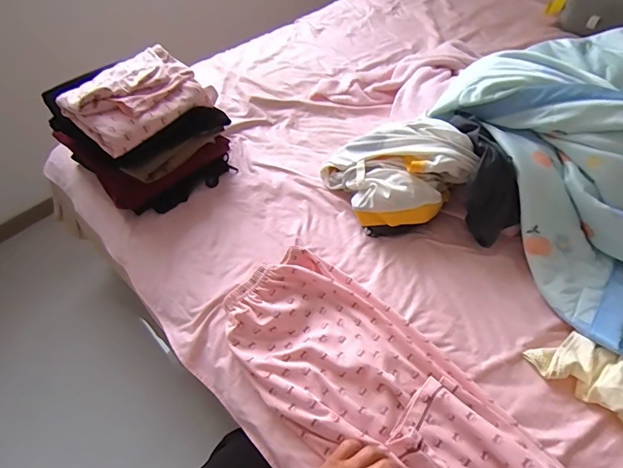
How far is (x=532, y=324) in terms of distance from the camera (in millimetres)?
630

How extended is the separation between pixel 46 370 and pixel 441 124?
1.517 meters

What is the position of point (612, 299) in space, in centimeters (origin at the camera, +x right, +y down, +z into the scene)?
(45.0, 9.8, 64.3)

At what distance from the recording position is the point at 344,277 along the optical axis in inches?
26.27

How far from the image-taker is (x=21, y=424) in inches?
54.72

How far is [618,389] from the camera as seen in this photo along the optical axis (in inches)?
21.31

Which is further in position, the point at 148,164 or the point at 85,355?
the point at 85,355

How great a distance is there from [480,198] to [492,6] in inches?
37.75

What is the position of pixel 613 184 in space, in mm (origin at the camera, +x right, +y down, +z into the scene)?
(463, -77, 661)

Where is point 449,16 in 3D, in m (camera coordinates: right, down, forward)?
(0.411, -0.652, 1.251)

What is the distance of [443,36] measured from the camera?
3.951 feet

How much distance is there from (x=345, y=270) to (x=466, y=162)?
25.9cm

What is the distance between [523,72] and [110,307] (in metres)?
1.427

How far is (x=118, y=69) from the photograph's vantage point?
0.728 meters

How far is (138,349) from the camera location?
1648 millimetres

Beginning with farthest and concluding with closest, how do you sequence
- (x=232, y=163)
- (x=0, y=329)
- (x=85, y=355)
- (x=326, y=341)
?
(x=85, y=355), (x=0, y=329), (x=232, y=163), (x=326, y=341)

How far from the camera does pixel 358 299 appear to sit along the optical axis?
0.636 metres

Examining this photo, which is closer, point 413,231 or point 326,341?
point 326,341

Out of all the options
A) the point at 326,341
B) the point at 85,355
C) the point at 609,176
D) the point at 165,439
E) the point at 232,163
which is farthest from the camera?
the point at 165,439

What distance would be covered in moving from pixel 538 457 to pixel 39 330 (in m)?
1.479

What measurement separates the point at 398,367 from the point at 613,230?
0.416m

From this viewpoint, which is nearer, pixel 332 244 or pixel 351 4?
pixel 332 244

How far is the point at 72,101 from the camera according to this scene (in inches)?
26.68
